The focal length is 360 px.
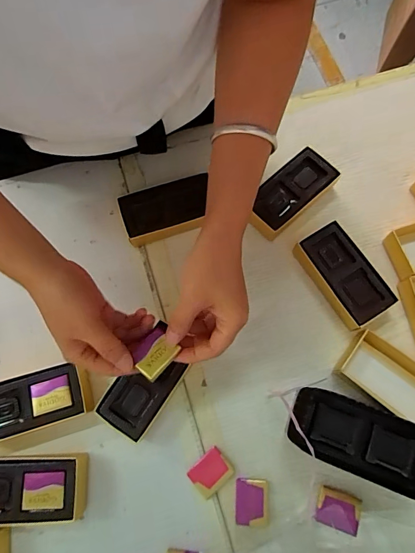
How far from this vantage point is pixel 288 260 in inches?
17.11

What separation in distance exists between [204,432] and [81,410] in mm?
129

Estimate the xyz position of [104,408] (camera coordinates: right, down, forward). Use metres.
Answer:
(-0.104, 0.133, 0.362)

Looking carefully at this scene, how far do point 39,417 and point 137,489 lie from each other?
0.404 feet

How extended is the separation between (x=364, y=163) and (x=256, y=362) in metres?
0.301

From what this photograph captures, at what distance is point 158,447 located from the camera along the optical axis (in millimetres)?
375

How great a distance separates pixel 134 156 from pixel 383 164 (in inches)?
13.01

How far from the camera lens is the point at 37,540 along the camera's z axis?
13.89 inches

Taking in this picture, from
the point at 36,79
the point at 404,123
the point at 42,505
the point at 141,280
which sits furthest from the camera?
the point at 404,123

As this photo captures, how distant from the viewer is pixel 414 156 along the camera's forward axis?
0.469 meters

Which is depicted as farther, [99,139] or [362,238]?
[362,238]

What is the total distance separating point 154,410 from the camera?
1.171 feet

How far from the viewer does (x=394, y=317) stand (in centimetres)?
41.1

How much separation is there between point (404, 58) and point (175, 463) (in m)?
1.329

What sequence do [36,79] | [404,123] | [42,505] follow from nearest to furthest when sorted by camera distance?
[36,79] < [42,505] < [404,123]

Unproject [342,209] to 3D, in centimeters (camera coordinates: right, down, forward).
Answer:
(17.0, -8.5, 45.3)

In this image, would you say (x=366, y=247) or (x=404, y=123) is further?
(x=404, y=123)

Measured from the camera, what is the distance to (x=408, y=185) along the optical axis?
45.6 cm

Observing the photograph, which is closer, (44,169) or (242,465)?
(242,465)

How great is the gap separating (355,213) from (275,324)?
17.9 cm

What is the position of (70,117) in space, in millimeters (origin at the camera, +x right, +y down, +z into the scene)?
(-115, -133, 302)

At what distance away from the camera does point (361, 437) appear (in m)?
0.316

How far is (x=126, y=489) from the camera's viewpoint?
367mm
